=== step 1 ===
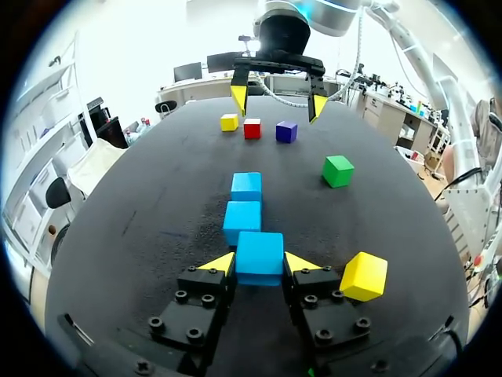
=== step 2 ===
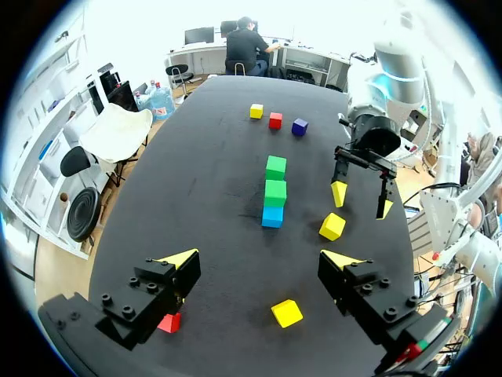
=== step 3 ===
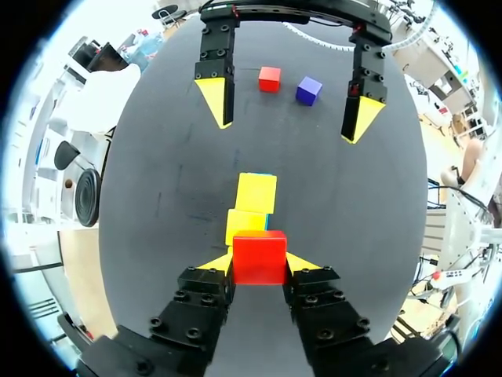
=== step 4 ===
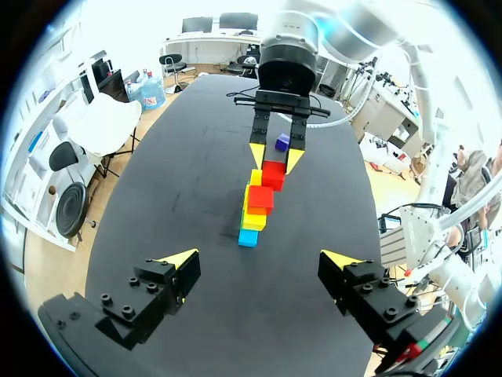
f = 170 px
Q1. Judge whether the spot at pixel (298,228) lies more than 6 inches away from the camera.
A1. Yes

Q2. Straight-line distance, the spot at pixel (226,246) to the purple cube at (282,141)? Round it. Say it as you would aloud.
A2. Eleven inches

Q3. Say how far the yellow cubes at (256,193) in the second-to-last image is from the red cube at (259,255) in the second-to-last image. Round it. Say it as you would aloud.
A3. Two inches

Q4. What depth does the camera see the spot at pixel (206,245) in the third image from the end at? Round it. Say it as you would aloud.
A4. Ten inches

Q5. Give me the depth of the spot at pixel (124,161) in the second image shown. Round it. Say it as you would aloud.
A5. Thirty-seven inches

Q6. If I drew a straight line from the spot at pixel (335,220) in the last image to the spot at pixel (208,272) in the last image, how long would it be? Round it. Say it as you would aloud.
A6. Eleven inches

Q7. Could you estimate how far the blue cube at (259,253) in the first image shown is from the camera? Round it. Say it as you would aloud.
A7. Four inches

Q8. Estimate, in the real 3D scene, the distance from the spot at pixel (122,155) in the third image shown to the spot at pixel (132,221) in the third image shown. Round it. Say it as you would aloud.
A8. Five inches

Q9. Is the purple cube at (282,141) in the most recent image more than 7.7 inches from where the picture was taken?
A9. Yes

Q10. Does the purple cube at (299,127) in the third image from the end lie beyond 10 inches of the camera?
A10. Yes

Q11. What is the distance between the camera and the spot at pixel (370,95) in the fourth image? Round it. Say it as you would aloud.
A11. Fifty-seven inches

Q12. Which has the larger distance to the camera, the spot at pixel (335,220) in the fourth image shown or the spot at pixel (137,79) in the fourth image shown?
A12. The spot at pixel (137,79) in the fourth image shown

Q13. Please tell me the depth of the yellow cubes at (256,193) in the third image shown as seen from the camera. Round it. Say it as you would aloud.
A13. Five inches

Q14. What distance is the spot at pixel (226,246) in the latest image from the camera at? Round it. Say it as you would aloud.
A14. Eleven inches

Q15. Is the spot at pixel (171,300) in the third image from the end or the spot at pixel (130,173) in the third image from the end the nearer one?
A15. The spot at pixel (171,300) in the third image from the end

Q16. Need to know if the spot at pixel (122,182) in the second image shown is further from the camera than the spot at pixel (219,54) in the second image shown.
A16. No

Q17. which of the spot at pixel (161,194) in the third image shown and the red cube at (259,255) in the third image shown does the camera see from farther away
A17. The spot at pixel (161,194) in the third image shown

